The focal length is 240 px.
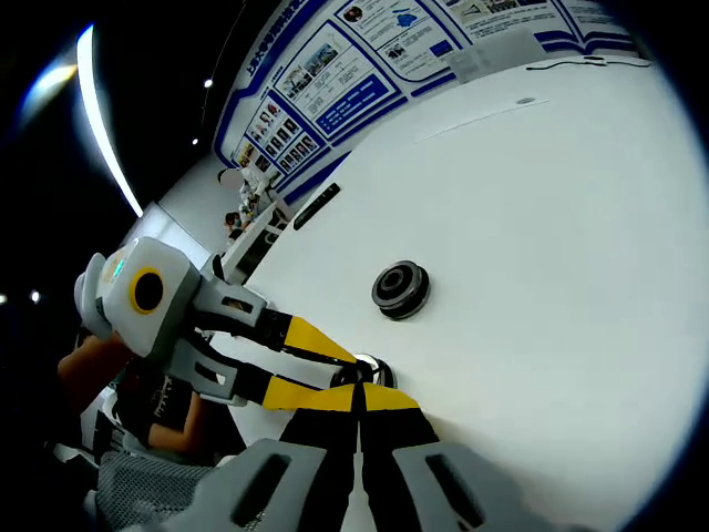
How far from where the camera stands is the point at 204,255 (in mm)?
3479

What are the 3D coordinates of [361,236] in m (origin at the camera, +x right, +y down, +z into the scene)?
(0.004, -0.049, 0.303)

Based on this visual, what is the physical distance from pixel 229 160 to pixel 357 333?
449.5 centimetres

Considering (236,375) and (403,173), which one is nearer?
(236,375)

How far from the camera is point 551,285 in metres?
0.102

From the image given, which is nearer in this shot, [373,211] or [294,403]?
[294,403]

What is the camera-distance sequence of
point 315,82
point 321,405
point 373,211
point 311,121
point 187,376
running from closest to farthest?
point 321,405
point 187,376
point 373,211
point 315,82
point 311,121

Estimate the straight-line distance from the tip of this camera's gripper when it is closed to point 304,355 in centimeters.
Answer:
4.2

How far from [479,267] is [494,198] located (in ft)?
0.260

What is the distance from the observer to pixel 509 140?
0.217 metres

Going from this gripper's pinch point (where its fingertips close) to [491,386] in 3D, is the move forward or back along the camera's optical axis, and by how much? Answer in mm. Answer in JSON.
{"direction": "back", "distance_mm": 29}

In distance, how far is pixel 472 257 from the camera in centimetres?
15.9

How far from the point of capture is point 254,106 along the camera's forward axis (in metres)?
2.289

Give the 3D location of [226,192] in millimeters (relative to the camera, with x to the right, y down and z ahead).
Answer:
(-2448, -1524, 3661)

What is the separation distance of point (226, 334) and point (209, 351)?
0.402 m

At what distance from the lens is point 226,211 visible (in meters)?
3.679

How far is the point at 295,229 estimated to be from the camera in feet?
1.967

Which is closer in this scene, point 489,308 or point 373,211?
point 489,308

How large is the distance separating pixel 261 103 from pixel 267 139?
0.571 metres

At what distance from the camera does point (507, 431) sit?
0.244ft

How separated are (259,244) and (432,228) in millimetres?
2118

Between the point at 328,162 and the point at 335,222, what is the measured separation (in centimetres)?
269.7

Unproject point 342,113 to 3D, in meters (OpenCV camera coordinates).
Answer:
(-0.170, -1.704, 2.062)

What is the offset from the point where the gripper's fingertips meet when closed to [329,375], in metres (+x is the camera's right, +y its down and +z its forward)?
(-0.028, 0.020, 0.053)

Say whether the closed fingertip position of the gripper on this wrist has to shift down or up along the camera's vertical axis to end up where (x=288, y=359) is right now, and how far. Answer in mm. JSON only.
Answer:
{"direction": "down", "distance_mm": 29}

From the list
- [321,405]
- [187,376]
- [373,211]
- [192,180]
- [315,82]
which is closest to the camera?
[321,405]

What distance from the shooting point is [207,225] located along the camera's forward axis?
3.514 meters
